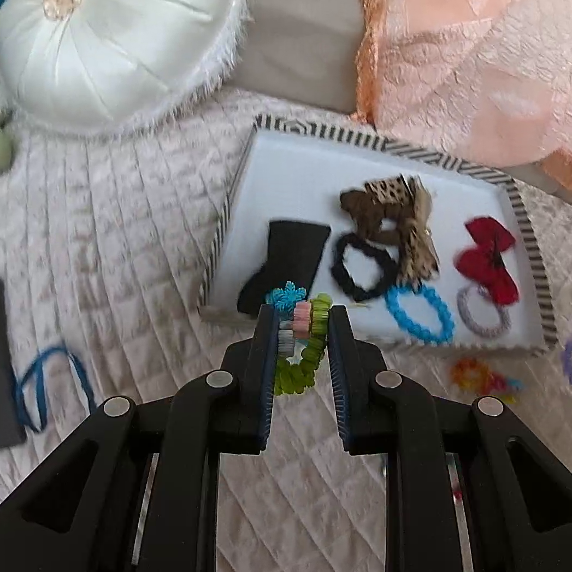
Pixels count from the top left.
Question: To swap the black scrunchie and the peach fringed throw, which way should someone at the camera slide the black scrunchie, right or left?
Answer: right

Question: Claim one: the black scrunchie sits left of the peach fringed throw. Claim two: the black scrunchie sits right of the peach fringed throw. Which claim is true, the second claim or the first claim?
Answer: the first claim

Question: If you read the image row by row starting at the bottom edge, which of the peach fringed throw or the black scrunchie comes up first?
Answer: the black scrunchie

